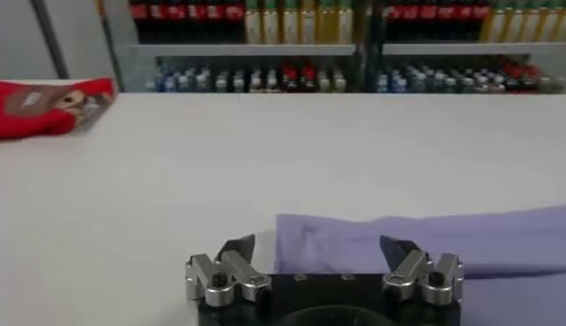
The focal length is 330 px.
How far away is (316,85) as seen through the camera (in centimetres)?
139.7

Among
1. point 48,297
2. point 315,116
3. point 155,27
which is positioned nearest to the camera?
point 48,297

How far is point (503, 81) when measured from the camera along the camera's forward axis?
4.522 feet

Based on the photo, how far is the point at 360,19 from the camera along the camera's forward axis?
1222mm

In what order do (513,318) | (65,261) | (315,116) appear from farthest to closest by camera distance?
(315,116) > (65,261) > (513,318)

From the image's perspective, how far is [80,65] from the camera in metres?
1.930

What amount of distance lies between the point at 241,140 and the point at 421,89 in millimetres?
1166

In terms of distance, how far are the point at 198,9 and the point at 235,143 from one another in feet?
3.269

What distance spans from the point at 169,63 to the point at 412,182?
1.470m

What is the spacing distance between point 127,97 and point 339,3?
96.5 centimetres

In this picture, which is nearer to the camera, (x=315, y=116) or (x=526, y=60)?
(x=315, y=116)

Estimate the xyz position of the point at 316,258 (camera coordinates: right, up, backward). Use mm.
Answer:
(27, -78, -266)

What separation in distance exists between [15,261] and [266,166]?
0.238 m

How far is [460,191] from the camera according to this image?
13.22 inches

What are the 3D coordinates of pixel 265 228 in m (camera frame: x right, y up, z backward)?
(-0.015, -0.059, -0.296)

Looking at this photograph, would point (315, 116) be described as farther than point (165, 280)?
Yes

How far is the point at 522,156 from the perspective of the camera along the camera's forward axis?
1.298ft

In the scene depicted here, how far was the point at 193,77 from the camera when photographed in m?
1.374

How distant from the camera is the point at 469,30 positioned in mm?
1308

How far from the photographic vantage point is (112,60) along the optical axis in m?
1.233

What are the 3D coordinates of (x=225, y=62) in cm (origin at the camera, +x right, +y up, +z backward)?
(-26.5, 46.8, -154.4)

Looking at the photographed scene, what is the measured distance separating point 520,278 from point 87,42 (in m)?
2.201

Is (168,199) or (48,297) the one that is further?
(168,199)
